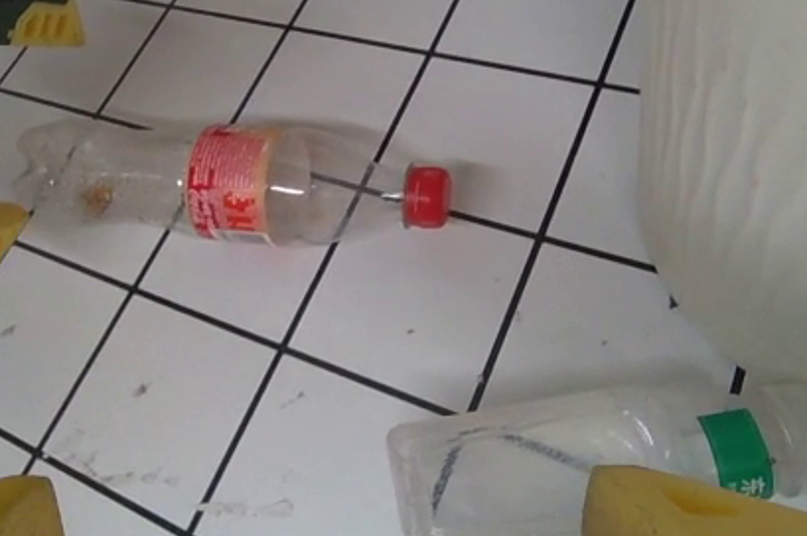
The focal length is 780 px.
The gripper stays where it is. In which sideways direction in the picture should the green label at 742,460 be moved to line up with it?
left
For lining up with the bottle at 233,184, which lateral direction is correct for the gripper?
left
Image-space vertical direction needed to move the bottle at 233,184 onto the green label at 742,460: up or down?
down
